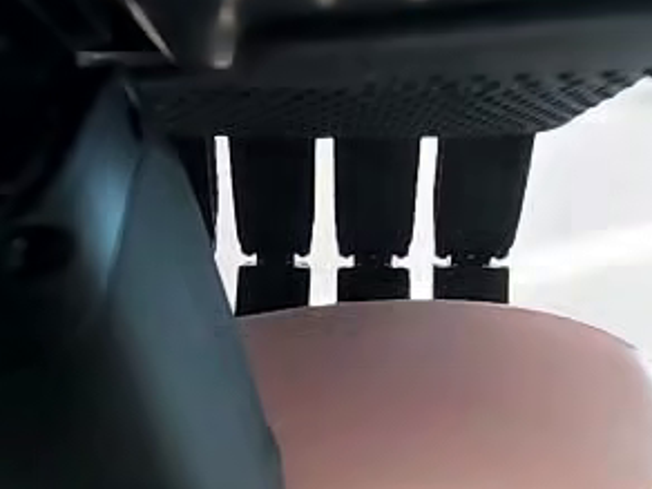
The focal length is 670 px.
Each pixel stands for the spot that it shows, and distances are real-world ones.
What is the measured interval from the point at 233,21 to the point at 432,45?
17 millimetres

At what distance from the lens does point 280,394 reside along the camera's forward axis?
91 mm

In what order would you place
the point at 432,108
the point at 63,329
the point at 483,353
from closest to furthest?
the point at 63,329
the point at 432,108
the point at 483,353

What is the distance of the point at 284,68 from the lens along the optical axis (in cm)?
6.3

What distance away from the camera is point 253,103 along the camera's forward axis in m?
0.074

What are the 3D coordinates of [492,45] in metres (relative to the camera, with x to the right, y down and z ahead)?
(0.015, -0.018, 0.062)

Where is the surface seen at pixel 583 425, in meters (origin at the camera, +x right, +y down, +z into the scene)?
(0.039, 0.028, 0.101)

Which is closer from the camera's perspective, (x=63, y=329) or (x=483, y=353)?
(x=63, y=329)

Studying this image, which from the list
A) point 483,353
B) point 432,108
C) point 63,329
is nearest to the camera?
point 63,329

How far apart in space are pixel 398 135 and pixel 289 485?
0.049m

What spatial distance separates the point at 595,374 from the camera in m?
0.102

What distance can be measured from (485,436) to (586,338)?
0.023m

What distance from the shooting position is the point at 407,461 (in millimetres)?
92

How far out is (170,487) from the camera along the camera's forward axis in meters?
0.059

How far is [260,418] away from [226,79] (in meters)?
0.038

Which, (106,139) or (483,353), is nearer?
(106,139)

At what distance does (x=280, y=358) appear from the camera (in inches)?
3.67

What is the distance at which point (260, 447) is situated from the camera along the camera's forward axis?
75 millimetres

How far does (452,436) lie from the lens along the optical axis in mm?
94

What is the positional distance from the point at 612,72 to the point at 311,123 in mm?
33

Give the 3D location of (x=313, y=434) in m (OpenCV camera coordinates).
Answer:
(-0.002, 0.026, 0.091)

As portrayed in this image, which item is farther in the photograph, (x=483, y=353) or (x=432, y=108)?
(x=483, y=353)

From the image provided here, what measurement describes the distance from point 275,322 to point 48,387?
0.047 m
